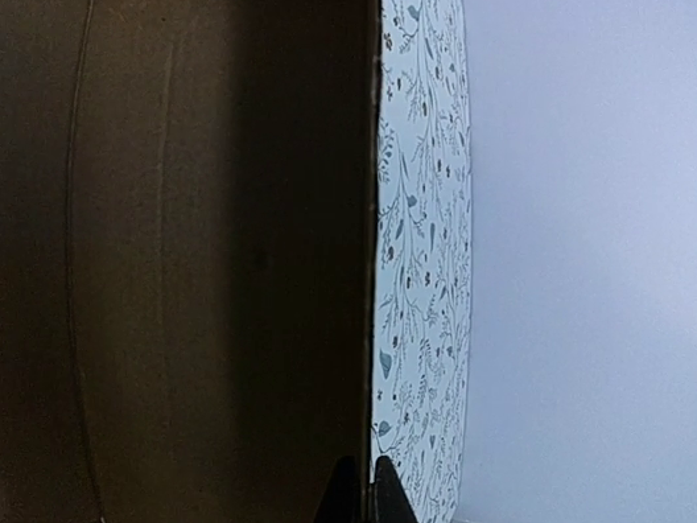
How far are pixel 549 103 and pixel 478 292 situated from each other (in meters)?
0.305

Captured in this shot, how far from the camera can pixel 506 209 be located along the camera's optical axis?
635mm

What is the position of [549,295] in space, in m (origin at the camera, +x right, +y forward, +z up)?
(0.300, 0.628, -0.052)

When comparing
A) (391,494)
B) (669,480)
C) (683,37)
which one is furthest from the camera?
(669,480)

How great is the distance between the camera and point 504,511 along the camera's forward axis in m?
0.717

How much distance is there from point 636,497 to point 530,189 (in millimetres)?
572

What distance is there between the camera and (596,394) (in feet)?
2.020

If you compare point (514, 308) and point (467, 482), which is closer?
point (514, 308)

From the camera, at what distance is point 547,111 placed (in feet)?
1.910

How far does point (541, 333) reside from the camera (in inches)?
25.28

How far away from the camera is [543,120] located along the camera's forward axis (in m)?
0.587

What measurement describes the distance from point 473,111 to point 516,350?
373 mm

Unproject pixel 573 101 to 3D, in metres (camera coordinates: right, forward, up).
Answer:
(0.322, 0.561, 0.227)

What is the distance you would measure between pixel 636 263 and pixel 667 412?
0.838 ft

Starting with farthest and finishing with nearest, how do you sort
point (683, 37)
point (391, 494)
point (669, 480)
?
point (669, 480) > point (683, 37) > point (391, 494)

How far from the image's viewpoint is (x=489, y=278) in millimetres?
664

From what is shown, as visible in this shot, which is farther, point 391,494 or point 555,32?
point 555,32

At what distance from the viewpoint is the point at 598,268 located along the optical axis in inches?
23.18

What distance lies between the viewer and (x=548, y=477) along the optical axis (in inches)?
26.39

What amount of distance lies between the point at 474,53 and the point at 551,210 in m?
0.262

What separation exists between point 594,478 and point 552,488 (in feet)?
0.253

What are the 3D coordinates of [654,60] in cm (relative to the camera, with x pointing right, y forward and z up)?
(43.7, 49.5, 28.4)

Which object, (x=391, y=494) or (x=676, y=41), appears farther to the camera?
(x=676, y=41)
